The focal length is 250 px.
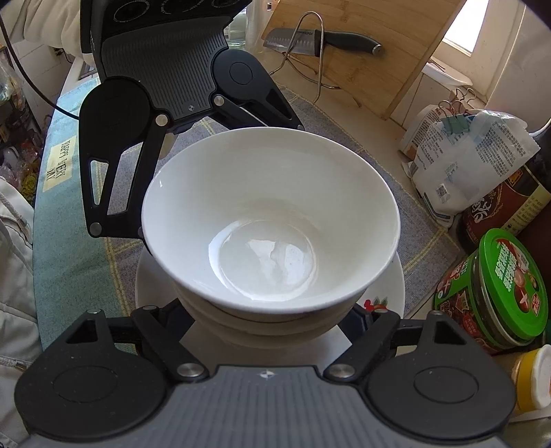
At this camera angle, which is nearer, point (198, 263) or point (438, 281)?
point (198, 263)

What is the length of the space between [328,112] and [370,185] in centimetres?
29.3

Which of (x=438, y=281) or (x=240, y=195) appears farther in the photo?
(x=438, y=281)

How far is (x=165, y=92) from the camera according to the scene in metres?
0.121

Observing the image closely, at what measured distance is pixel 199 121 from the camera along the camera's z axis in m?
0.320

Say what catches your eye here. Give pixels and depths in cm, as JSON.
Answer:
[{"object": "knife", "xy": [344, 41], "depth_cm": 25.4}]

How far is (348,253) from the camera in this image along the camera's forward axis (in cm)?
11.3

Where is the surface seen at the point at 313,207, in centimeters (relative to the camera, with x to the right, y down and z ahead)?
(2.5, -1.5, 13.5)

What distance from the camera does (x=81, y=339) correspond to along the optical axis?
6.4 centimetres

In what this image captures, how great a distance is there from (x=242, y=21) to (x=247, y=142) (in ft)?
1.956

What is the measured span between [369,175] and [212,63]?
0.117m

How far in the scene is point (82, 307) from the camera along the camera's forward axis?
0.581 ft

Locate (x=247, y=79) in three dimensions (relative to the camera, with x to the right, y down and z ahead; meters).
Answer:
(-0.013, -0.105, 0.149)

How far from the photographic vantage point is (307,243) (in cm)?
13.3

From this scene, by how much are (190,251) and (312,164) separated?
0.076 meters

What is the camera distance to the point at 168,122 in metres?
0.125

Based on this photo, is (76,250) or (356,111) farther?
(356,111)

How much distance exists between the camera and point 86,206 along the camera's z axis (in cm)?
10.7
